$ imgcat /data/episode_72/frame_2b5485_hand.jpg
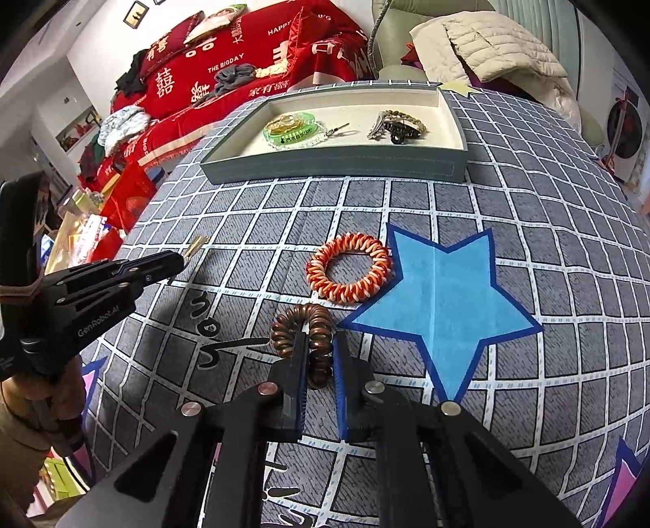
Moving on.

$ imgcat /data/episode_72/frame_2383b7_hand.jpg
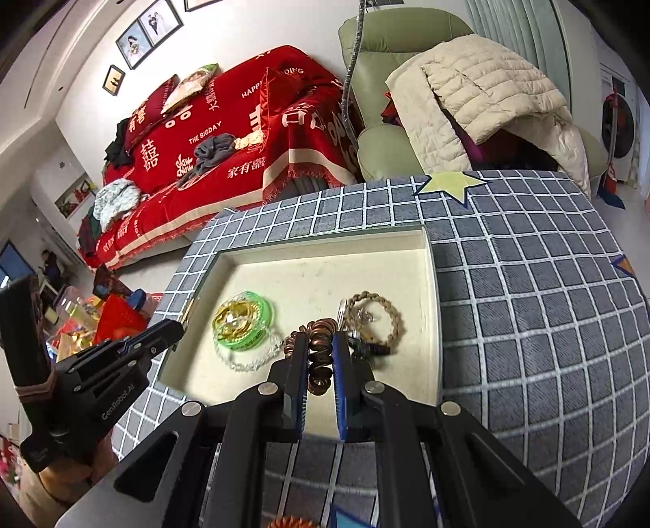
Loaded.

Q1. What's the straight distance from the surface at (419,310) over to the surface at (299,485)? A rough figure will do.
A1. That's roughly 8 inches.

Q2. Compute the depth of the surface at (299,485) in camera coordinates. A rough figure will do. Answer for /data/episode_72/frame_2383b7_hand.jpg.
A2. Its depth is about 6 inches.

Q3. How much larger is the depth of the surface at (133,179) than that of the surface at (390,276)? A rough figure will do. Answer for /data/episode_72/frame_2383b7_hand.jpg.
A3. Roughly 56 inches farther from the camera.

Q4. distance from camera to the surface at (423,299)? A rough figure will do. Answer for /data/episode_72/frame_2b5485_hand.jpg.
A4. 6 inches, roughly.

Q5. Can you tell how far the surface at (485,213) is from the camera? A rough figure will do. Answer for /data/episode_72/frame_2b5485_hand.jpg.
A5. 7 inches or so.

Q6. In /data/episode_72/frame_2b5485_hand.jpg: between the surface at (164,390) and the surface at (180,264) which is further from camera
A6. It would be the surface at (180,264).

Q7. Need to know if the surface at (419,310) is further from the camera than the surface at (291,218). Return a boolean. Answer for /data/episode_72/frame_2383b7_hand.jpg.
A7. false

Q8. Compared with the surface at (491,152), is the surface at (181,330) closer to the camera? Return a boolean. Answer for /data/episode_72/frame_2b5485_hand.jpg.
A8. true

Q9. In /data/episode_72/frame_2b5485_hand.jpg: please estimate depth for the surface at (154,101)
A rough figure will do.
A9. Around 55 inches.

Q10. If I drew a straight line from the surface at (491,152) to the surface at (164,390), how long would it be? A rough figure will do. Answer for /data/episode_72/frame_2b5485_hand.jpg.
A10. Looks like 15 inches.

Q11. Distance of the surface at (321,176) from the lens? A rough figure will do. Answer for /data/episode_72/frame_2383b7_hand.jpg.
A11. It's about 35 inches away.

